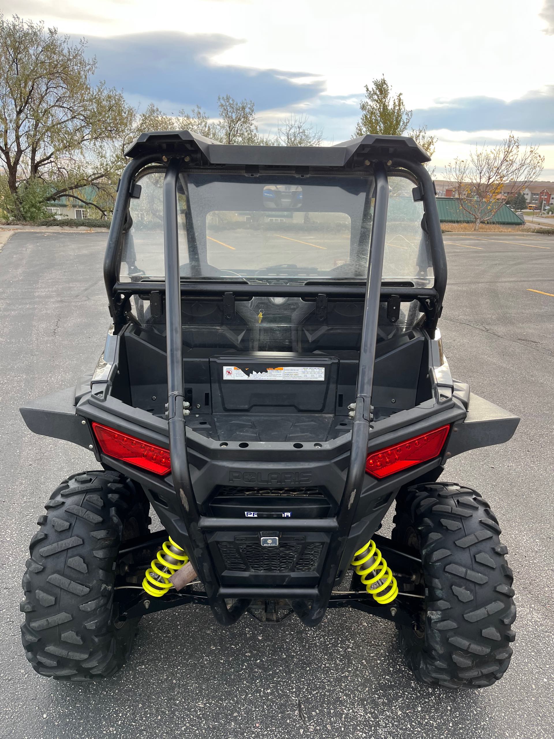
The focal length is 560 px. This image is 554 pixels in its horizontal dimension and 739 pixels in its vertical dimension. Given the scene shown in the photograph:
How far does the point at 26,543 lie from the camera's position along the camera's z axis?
3.19m

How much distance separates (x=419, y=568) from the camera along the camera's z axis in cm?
227

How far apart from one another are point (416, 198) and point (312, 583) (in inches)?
67.1

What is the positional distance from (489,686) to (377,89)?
32458mm

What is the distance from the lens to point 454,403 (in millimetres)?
2115

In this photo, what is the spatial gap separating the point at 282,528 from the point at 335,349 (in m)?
1.21

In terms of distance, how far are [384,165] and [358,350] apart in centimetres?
95

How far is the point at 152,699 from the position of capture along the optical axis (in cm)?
226

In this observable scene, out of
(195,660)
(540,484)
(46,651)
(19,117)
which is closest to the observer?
(46,651)

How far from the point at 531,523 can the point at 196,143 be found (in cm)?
299

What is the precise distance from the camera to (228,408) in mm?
2664

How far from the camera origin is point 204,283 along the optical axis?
2.70 meters

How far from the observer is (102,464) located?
2.34m

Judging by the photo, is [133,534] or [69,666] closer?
[69,666]

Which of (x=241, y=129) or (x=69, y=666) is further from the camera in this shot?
(x=241, y=129)

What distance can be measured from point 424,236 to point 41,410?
74.8 inches

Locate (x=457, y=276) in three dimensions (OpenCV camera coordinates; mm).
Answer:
(4510, -2322, 13922)

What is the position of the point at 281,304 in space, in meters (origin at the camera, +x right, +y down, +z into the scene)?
(0.02, -0.33, 2.86)

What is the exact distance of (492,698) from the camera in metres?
2.29

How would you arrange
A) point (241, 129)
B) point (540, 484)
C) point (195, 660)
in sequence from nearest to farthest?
point (195, 660)
point (540, 484)
point (241, 129)

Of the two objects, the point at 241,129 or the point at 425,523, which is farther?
the point at 241,129

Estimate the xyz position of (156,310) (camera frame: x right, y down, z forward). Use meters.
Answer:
(-0.57, -0.28, 2.65)

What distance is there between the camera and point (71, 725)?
214 centimetres
